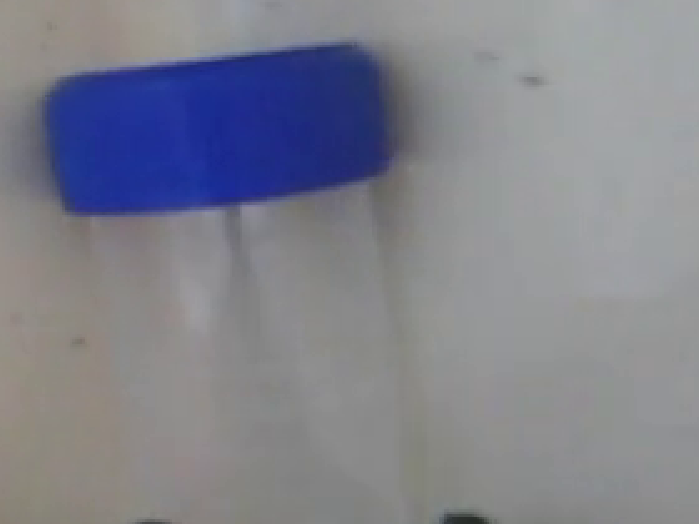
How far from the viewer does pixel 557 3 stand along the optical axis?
0.332 feet

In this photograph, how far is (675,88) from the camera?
0.323 feet

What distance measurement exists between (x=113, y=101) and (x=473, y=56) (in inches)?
1.20

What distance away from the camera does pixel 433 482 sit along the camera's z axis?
0.371ft

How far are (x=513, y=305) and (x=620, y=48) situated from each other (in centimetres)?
2.3

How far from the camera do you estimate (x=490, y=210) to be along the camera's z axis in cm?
10.6

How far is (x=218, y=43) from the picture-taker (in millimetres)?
113

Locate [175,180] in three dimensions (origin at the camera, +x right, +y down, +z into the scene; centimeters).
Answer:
(-1.4, -0.7, 10.0)

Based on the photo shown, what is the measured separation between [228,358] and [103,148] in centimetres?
2.3

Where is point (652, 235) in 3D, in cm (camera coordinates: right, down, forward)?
(2.5, -0.2, 10.1)

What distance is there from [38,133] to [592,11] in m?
0.052

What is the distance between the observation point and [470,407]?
110mm

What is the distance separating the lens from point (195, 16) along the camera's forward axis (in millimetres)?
113

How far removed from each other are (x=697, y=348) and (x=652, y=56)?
24mm

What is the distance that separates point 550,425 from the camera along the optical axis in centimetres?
10.7

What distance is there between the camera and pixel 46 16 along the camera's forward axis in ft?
0.379

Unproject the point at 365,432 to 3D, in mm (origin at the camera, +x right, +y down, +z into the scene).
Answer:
(1, 16, 114)
